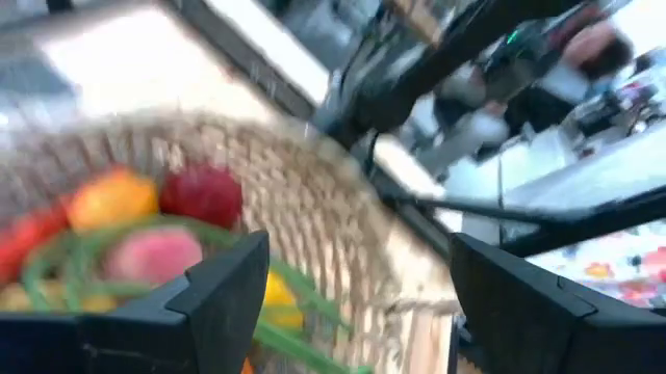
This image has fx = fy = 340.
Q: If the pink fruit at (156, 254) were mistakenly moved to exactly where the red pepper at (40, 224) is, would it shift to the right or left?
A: left
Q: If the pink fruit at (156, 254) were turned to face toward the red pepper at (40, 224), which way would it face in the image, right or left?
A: left
